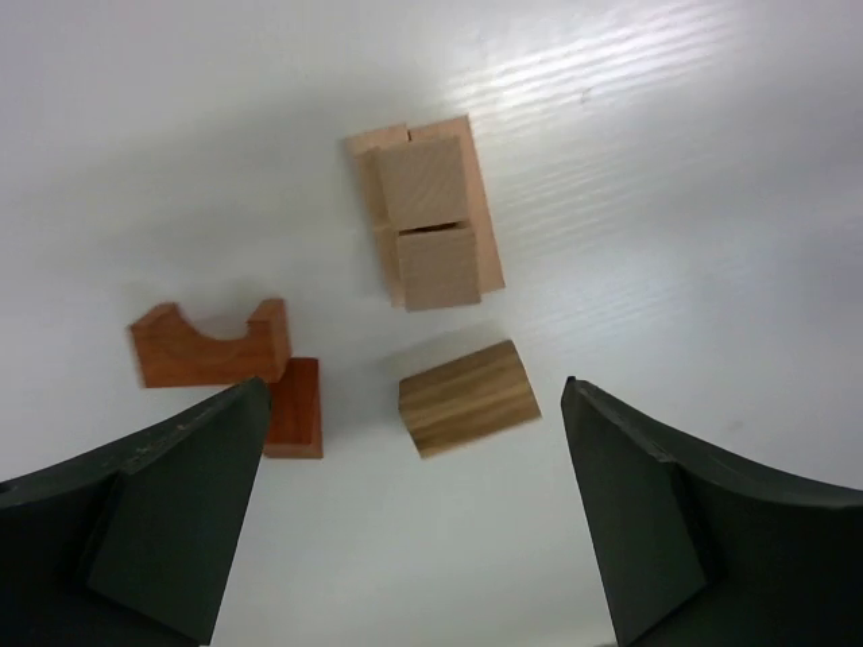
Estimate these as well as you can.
<question>Need depth of the smaller block @ (424, 185) from the camera.</question>
<answer>189 mm</answer>
<question>Can you tell me the distance from the gripper's fingers to the grainy tan block @ (475, 396)?</question>
<answer>91 mm</answer>
<question>Side offset from my fingertips to the smaller block @ (424, 185)?</question>
<answer>right by 3 mm</answer>
